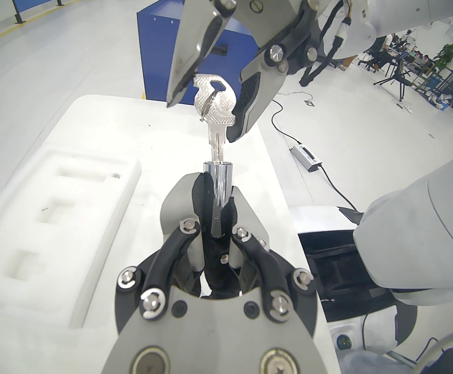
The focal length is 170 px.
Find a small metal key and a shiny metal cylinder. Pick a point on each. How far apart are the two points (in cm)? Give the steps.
Small metal key: at (214, 104), depth ≈ 9.7 cm
Shiny metal cylinder: at (221, 173), depth ≈ 10.2 cm
Difference across the image ≈ 3.9 cm
Depth difference = 10.2 − 9.7 = 0.5 cm
Total distance = √(difference across the image² + depth difference²) = √(3.9² + 0.5²) = 3.9 cm
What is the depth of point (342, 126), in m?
2.067
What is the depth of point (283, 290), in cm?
6.2
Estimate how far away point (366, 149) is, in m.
1.879
